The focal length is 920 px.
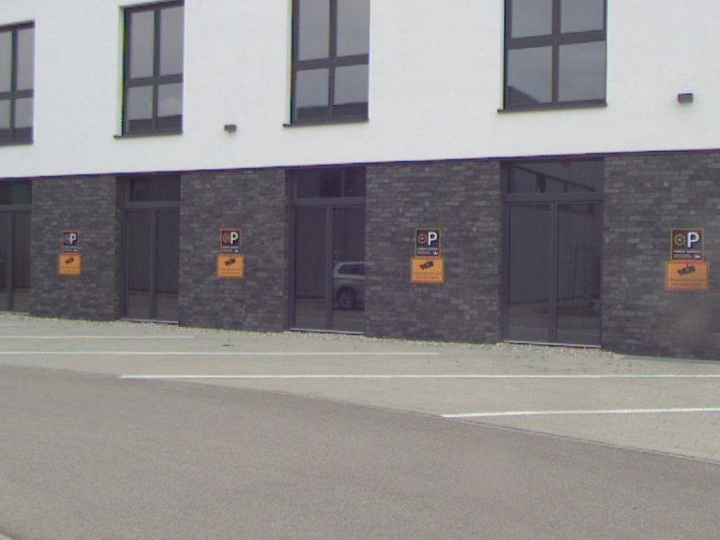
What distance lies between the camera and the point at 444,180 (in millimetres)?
15084

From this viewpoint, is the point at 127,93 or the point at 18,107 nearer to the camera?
the point at 127,93

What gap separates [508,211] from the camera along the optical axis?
15.1m

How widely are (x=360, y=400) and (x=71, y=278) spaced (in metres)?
12.1

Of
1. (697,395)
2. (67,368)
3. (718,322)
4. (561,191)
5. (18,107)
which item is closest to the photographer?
(697,395)

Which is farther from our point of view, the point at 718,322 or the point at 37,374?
the point at 718,322

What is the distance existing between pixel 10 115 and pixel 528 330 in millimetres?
12587

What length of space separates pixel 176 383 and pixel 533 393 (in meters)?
3.70

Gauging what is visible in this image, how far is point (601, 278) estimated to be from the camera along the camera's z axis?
45.5 feet

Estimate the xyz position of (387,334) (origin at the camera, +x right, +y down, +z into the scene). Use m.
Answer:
(0.48, 1.02, 15.33)

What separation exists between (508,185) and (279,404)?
299 inches

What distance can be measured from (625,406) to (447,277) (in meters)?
6.73

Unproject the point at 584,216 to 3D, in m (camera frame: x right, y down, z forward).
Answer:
(3.53, -0.81, 14.43)

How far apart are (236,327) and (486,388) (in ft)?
24.1

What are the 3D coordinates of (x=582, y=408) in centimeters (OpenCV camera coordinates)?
(204, 121, 842)

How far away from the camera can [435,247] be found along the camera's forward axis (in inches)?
597

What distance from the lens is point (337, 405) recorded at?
8.51 meters

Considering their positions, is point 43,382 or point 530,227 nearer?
point 43,382

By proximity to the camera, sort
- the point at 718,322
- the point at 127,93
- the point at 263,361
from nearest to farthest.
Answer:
the point at 263,361 < the point at 718,322 < the point at 127,93

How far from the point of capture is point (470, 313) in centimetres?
1488

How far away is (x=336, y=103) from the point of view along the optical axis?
1640 cm

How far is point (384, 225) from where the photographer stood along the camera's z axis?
51.2 ft

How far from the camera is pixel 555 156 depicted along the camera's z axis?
14.7 meters
